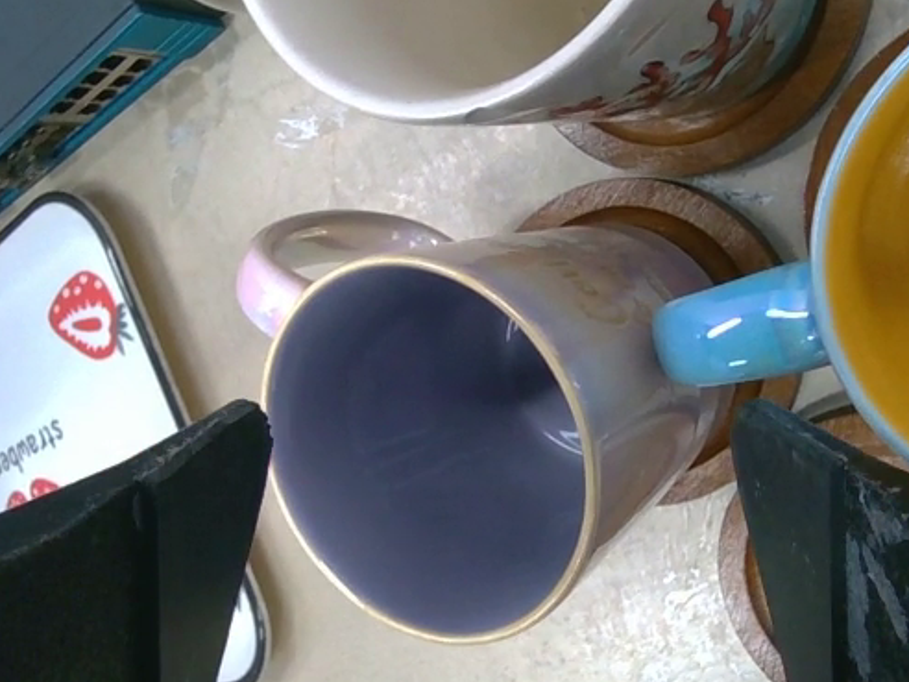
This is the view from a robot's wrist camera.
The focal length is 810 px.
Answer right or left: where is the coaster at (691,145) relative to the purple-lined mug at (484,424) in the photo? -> right
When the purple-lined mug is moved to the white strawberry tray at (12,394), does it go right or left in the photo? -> left
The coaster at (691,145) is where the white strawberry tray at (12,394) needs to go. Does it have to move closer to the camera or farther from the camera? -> closer
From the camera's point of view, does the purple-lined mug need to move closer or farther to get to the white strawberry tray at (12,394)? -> farther
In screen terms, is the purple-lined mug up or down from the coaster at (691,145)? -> down
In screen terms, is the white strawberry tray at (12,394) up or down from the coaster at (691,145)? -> down
